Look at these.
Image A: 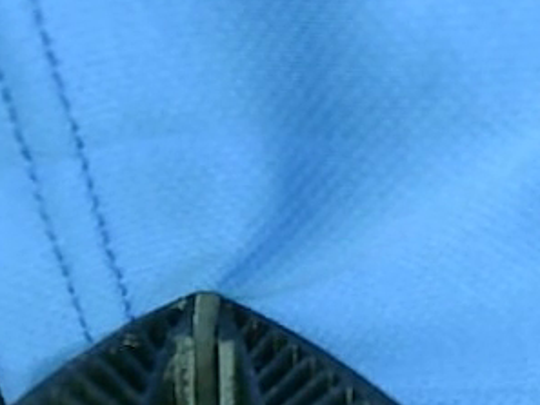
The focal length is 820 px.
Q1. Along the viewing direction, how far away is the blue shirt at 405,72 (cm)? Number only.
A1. 11.4

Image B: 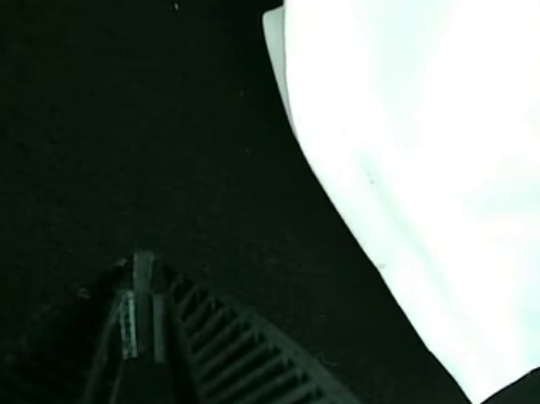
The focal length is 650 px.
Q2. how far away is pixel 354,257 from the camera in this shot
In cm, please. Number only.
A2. 19.9

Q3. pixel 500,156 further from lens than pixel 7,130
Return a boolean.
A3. True

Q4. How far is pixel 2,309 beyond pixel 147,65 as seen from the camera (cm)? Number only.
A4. 2.7

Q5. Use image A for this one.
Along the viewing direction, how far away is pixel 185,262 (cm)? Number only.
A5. 12.3

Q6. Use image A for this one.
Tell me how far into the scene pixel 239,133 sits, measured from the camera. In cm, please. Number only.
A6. 12.1

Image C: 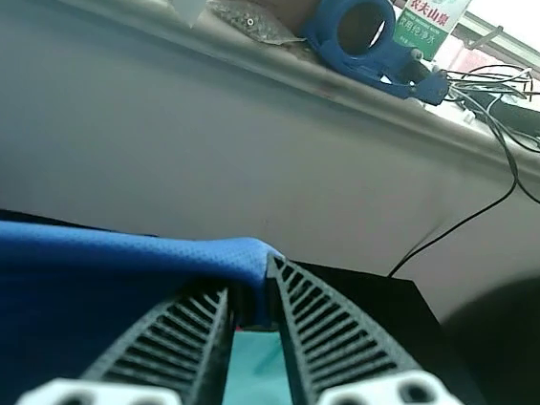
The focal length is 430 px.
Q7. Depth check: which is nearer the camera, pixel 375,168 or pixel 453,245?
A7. pixel 375,168

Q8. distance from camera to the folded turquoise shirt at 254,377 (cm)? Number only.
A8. 36.3

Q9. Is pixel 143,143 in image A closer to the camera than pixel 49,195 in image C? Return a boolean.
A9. True

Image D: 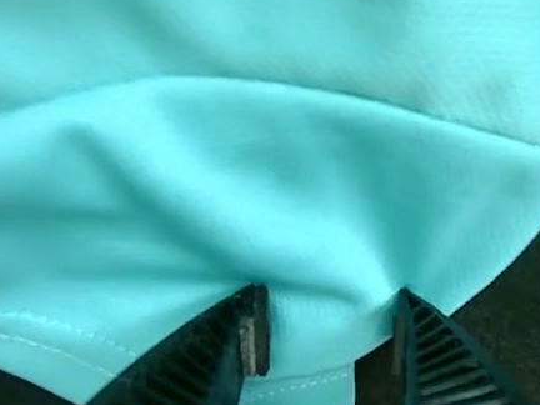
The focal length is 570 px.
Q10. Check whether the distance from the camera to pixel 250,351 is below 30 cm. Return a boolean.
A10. True

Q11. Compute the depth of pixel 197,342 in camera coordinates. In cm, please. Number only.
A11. 10.7

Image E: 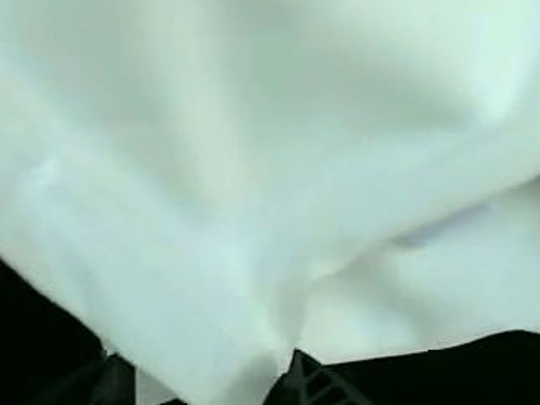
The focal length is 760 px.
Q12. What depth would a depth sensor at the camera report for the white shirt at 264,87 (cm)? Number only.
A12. 15.7

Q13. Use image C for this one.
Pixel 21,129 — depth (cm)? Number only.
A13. 42.4

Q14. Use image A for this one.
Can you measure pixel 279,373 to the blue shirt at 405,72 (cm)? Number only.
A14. 4.4

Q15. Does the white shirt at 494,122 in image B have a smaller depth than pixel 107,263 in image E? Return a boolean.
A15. False

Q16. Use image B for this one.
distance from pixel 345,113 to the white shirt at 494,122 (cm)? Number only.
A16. 4.2

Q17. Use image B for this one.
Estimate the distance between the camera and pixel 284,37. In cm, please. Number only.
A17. 16.4

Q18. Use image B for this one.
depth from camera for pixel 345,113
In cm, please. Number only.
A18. 18.0

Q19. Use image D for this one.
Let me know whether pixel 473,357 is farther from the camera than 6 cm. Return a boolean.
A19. True

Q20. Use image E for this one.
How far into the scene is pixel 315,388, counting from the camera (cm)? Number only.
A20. 13.8

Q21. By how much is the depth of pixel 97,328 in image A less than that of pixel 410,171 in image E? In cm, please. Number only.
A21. 4.1

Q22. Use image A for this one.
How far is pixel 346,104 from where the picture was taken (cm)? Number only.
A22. 11.7

